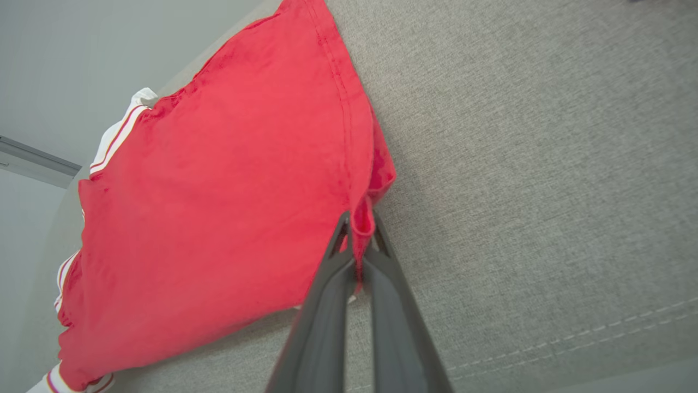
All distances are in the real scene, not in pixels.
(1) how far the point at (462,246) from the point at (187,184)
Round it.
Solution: 9 inches
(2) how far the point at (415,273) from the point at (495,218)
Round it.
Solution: 2 inches
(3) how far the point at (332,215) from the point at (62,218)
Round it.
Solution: 23 inches
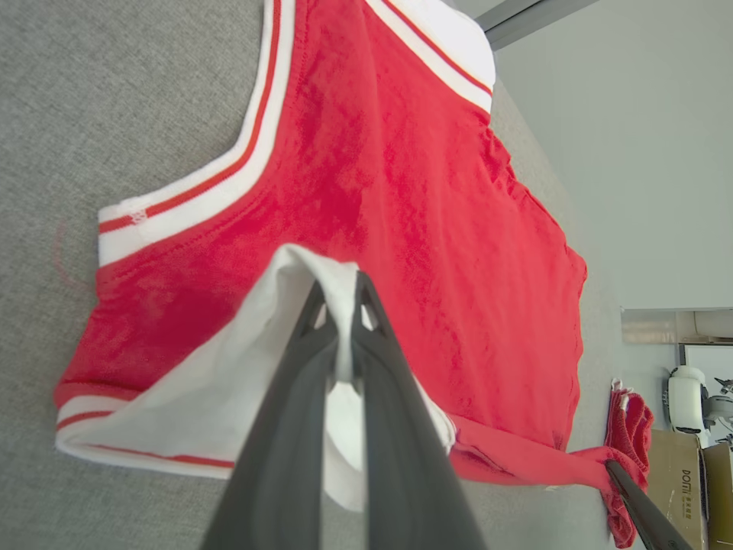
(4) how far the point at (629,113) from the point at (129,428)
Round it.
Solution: 36 inches
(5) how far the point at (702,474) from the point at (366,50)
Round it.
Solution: 115 inches
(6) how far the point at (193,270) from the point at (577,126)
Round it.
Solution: 34 inches
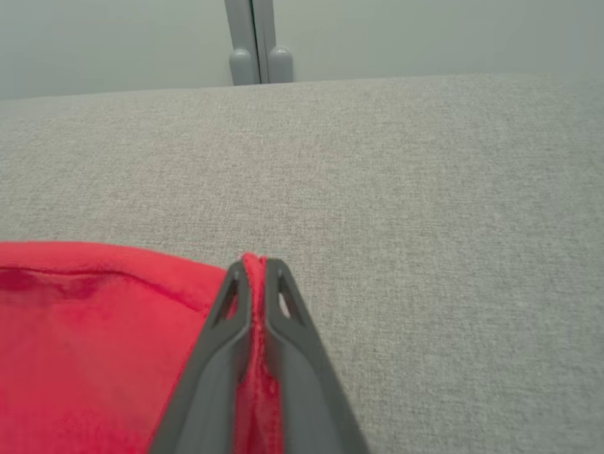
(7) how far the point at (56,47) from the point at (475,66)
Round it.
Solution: 28 inches
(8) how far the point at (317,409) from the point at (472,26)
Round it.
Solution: 26 inches
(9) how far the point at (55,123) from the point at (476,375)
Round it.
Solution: 14 inches
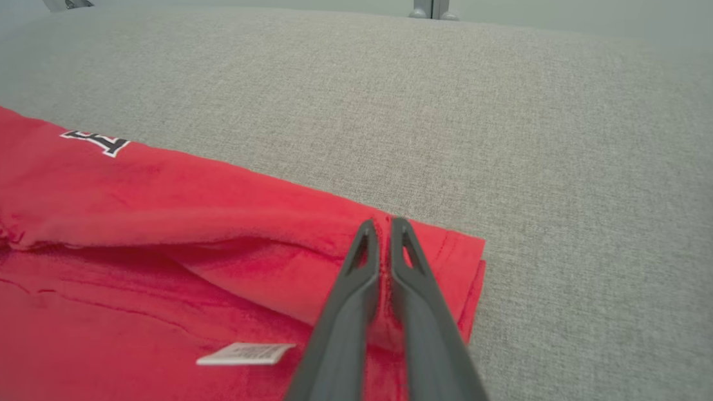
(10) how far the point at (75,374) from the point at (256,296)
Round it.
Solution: 4 inches
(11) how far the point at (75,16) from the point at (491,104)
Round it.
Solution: 23 inches
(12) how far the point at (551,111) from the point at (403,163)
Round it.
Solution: 5 inches
